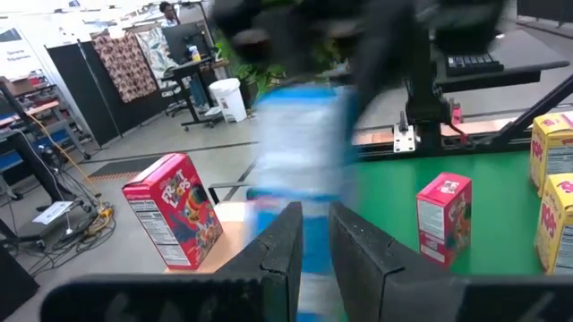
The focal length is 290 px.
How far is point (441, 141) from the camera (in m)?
0.686
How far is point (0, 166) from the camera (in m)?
3.493
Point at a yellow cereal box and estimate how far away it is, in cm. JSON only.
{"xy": [553, 236], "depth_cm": 34.6}
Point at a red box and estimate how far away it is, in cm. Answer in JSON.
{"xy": [166, 195], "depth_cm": 31.1}
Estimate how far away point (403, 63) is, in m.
0.185
